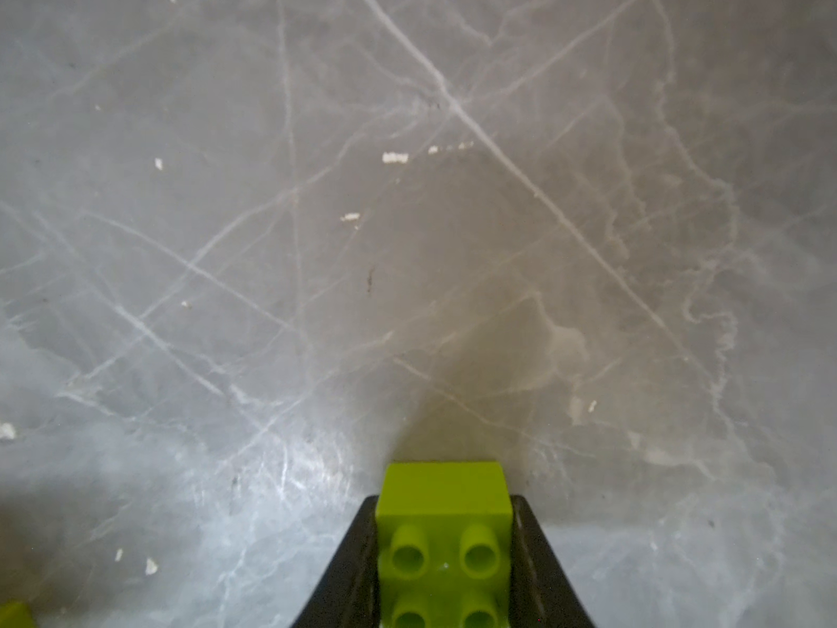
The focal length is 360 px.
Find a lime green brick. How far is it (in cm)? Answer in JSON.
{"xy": [443, 514], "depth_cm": 7.9}
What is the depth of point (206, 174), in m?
0.090
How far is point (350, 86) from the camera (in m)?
0.087
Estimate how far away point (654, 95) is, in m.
0.087
